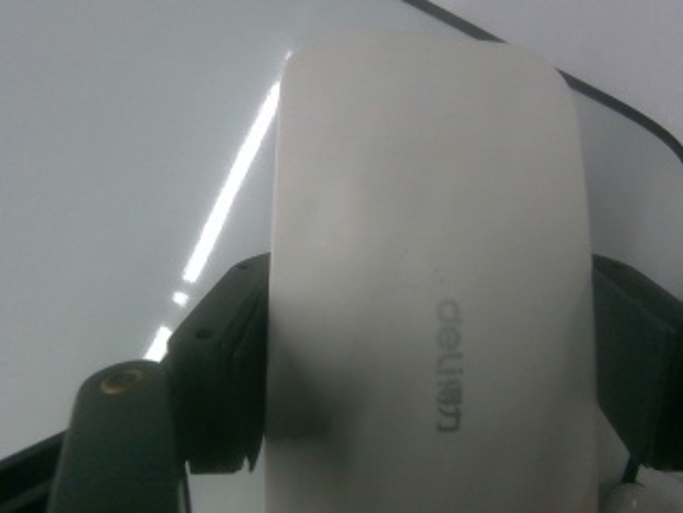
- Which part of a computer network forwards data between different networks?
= A router
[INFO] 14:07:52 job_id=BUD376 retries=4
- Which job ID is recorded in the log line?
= BUD376
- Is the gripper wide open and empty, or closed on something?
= The gripper is closed on a pale object with rounded corners.
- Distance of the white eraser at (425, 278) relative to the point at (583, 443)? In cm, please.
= 4.3
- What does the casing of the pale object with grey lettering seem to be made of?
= Smooth, hard plastic
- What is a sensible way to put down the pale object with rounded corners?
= Lower it gently until it rests flat and steady before letting go.
